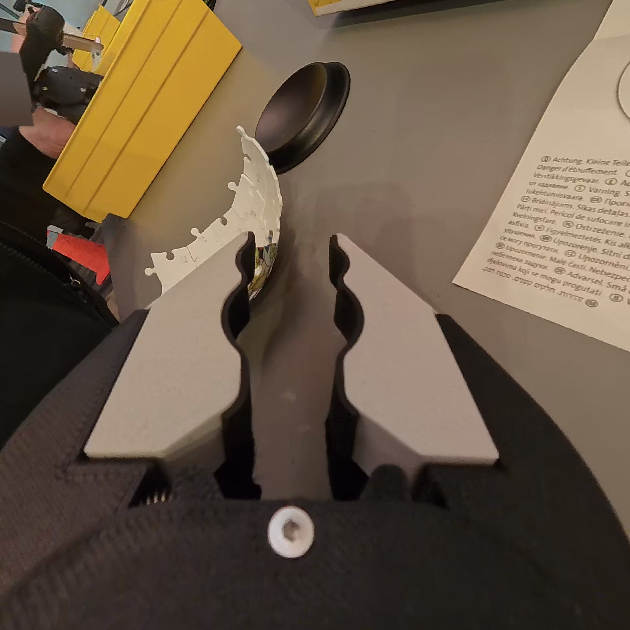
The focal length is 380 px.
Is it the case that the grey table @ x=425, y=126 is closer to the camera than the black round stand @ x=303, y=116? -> yep
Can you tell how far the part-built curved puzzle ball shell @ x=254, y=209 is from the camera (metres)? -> about 0.228 meters
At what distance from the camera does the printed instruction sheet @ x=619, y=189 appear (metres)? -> about 0.120 meters
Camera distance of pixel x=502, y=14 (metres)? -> about 0.168 meters
